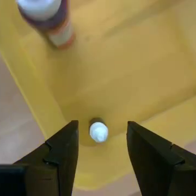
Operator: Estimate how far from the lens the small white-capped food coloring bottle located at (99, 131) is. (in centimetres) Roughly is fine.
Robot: approx. 17 cm
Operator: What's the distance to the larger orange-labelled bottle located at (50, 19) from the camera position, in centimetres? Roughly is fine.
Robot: approx. 11 cm
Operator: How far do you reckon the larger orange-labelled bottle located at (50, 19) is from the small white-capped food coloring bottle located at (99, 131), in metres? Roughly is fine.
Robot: approx. 0.11 m
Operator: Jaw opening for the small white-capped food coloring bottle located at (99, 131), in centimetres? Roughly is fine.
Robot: approx. 2 cm
